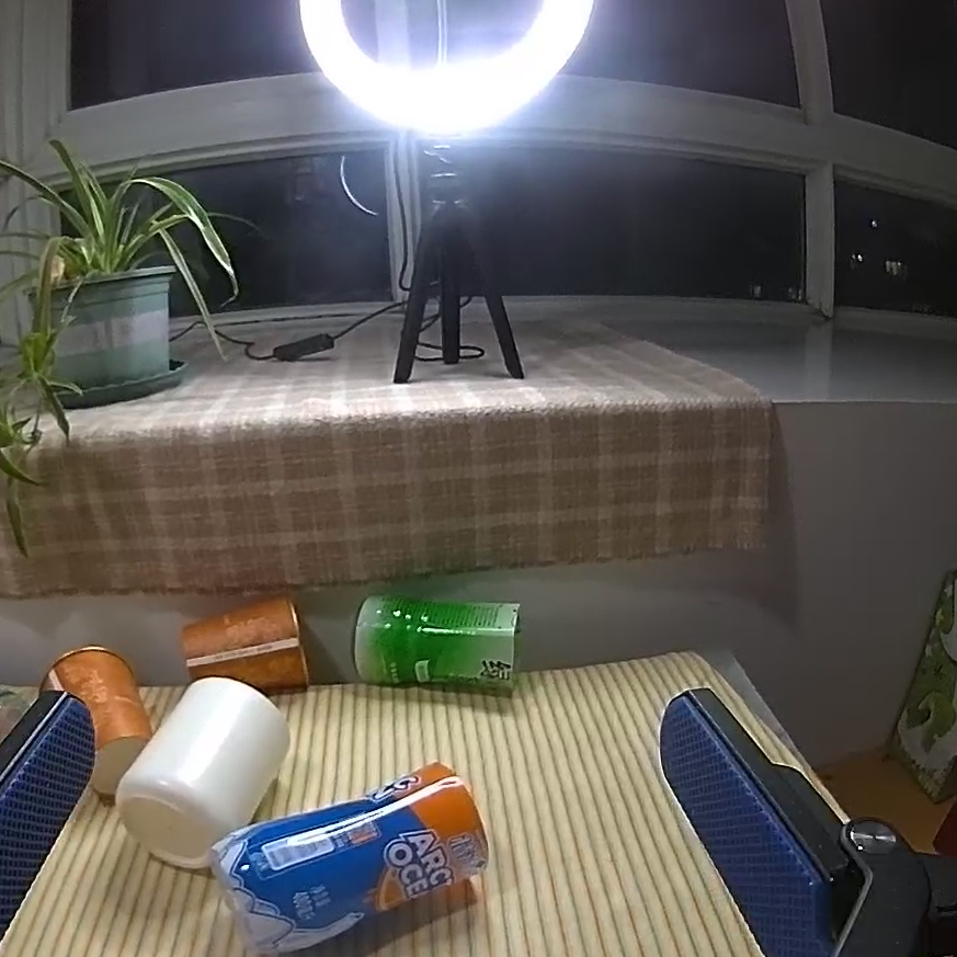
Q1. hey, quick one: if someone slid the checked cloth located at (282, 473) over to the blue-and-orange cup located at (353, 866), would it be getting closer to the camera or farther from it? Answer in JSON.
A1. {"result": "closer"}

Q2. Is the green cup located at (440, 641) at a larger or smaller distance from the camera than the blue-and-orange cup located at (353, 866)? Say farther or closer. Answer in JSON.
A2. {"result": "farther"}

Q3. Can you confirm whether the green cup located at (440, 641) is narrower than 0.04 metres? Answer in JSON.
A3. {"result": false}

